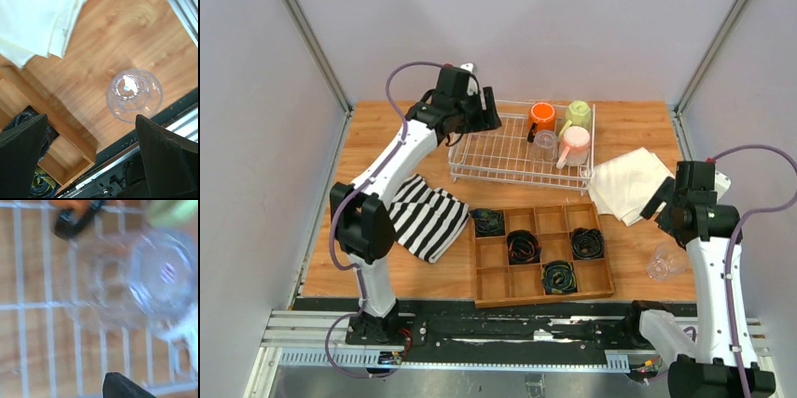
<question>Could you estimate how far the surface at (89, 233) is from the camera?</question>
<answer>approx. 42.2 centimeters</answer>
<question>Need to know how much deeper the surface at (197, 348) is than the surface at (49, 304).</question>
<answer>approx. 9.3 centimeters</answer>
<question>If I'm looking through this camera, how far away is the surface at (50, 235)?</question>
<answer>approx. 40.0 centimeters</answer>
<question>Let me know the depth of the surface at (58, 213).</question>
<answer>approx. 33.8 centimeters</answer>
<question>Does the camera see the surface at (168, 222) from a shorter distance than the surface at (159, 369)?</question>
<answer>yes</answer>
